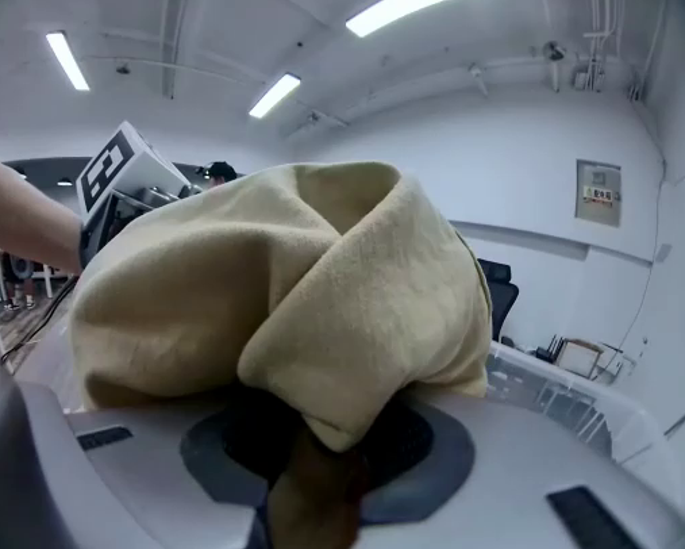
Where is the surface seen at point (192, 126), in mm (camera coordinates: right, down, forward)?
(-2726, -2740, 2702)

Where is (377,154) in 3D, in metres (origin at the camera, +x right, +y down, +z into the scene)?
(0.529, -1.750, 2.726)

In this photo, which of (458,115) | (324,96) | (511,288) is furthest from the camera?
(324,96)

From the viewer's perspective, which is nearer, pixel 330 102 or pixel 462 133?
pixel 462 133

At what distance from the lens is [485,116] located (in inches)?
64.71

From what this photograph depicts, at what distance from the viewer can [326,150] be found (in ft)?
11.520

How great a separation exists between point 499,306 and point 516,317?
637 mm

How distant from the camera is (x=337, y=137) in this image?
3276 millimetres

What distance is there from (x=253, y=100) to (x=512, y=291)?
473.7 cm

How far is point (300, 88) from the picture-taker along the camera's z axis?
7.835 ft

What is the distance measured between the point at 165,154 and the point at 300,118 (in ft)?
8.653

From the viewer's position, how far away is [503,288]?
1.448 metres

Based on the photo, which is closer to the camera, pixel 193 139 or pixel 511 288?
pixel 511 288

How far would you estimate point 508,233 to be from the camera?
1.767 m

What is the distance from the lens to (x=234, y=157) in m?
3.447

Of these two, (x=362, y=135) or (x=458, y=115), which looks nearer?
(x=458, y=115)

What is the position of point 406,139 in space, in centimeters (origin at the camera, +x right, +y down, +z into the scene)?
(86.3, -178.6, 238.2)

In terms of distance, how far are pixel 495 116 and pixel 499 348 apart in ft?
8.702

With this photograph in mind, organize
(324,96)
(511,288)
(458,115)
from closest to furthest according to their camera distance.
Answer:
(511,288)
(458,115)
(324,96)

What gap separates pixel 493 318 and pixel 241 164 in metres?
4.721

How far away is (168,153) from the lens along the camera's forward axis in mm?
2601

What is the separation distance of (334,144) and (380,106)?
1.113 metres

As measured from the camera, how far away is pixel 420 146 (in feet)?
7.411
